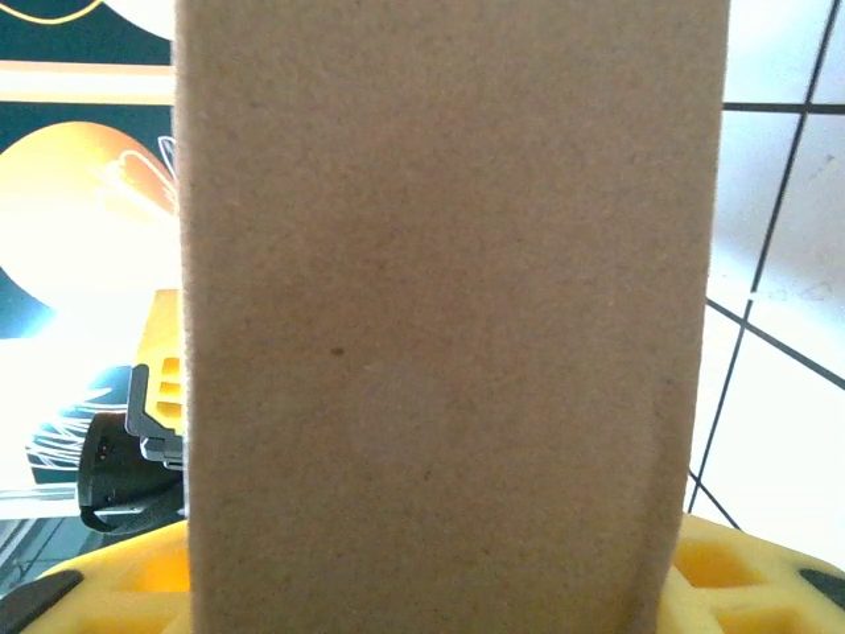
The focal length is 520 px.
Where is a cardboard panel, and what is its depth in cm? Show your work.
Position in the image: (449, 317)
Edges: (185, 317), (703, 317)
Span in pixels = 703 - 185 = 518 px
True span: about 5.3 cm
Distance = focal length * true span / span in pixels = 520 * 5.3 / 518 = 5.3 cm
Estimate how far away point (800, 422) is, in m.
0.225
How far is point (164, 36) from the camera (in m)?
0.594
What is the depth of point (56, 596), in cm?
6.3
